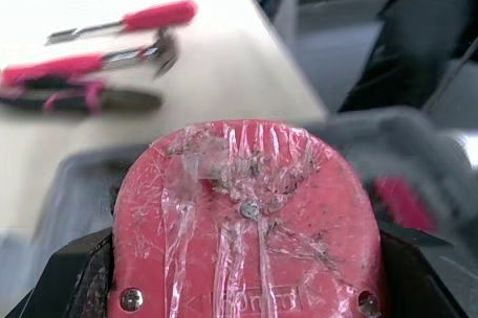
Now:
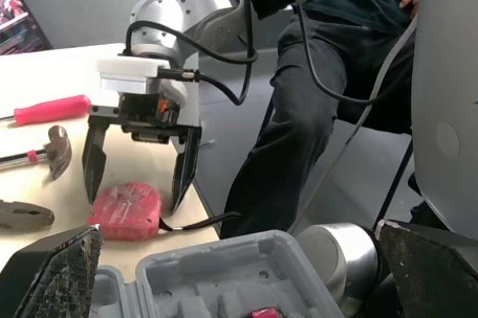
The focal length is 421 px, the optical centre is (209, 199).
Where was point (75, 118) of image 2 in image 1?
[181, 25]
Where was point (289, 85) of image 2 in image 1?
[402, 16]
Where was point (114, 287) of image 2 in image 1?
hidden
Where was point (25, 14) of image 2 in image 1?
out of view
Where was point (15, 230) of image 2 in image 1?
[126, 113]
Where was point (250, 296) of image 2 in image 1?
[371, 167]
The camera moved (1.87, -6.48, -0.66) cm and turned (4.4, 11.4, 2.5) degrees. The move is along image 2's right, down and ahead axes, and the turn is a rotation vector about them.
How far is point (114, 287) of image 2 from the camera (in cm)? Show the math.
Same point in image 1: hidden, so can't triangulate
Depth: about 27.2 cm
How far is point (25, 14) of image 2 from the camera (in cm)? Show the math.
Same point in image 1: out of view, so can't triangulate
Depth: about 96.1 cm
